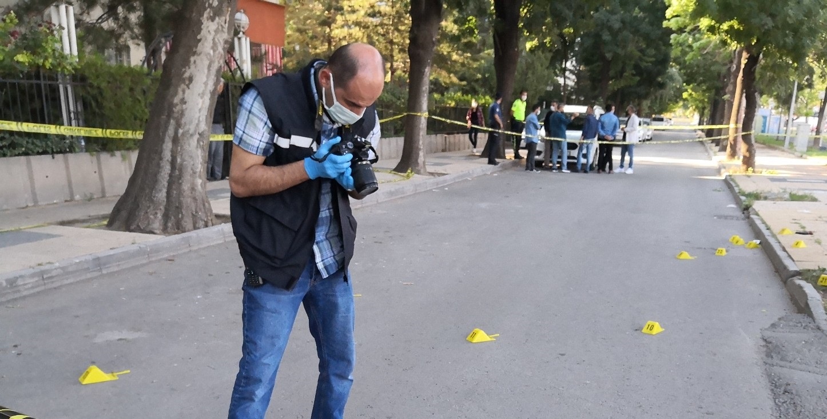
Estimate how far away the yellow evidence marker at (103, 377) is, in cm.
402.3
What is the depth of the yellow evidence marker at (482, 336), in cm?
489.5
